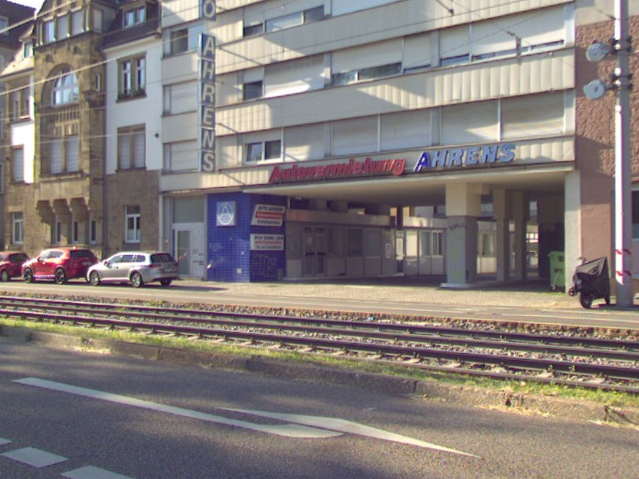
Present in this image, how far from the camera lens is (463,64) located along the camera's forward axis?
28.4m

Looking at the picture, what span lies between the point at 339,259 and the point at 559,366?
2952cm

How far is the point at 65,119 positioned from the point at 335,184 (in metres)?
17.7

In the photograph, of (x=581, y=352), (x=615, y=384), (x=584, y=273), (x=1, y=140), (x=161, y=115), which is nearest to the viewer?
(x=615, y=384)

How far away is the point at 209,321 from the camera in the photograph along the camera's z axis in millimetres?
16269

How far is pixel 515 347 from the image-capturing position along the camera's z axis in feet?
41.0

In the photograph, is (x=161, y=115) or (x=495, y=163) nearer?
(x=495, y=163)

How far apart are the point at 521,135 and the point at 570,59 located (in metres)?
2.79

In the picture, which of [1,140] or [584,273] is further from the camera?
[1,140]

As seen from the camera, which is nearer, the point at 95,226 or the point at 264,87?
the point at 264,87

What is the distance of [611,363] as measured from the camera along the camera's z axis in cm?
1089

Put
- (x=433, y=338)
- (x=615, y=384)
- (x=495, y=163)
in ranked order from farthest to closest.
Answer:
(x=495, y=163)
(x=433, y=338)
(x=615, y=384)

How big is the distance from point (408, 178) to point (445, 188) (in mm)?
3164

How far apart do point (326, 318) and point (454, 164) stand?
41.2 ft

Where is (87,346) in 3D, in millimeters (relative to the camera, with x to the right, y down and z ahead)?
(-3070, 1371, 10114)

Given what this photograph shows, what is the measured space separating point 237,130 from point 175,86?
492 cm

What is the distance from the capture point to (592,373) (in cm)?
1019

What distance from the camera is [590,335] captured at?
46.8 feet

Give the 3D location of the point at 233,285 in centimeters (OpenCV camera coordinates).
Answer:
(-392, 200, 3485)

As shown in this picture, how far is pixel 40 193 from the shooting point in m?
41.9

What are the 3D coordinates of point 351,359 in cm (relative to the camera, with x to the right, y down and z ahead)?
(39, 155, 1052)

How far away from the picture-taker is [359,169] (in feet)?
100.0

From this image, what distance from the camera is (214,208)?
1407 inches
